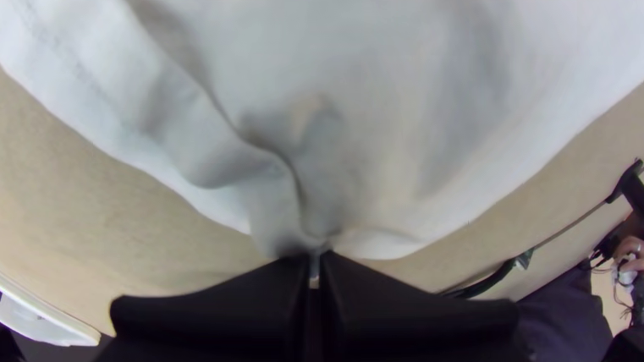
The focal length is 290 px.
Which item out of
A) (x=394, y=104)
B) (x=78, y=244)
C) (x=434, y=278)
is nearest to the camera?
(x=394, y=104)

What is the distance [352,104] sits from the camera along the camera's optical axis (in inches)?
3.33

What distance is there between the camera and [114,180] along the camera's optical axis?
91 millimetres

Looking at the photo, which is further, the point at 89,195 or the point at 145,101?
the point at 89,195

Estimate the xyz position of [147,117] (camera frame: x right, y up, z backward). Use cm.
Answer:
(-5.0, 1.8, -7.2)

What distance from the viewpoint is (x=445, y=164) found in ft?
0.359

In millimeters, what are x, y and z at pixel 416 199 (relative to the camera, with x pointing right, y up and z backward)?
(40, -8, -120)

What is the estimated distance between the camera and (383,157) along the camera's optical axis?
0.101m

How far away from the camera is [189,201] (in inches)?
3.90

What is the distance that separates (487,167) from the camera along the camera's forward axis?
0.373ft

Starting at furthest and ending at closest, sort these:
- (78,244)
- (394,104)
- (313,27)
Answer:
(78,244)
(394,104)
(313,27)

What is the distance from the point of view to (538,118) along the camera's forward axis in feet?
0.323

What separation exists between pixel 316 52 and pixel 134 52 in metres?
0.049

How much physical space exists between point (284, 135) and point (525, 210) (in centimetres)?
16.8

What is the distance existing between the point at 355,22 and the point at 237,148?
0.048 meters

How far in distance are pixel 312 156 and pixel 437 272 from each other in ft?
0.524

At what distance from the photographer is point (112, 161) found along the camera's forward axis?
85 mm

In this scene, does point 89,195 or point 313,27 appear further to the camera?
point 89,195

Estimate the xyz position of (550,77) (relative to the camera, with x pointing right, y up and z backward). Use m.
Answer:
(0.092, 0.041, -0.085)

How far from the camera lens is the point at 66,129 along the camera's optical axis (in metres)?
0.070

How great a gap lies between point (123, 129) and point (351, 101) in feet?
0.227

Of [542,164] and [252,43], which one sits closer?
[252,43]
